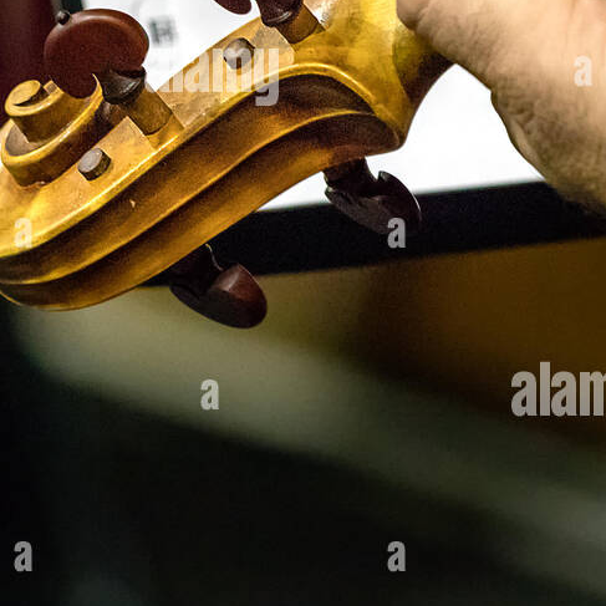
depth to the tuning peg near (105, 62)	357 mm
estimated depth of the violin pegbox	365 mm
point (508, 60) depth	338 mm
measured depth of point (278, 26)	359 mm
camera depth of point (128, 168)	367 mm
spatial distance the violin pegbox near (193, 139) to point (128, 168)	16 mm
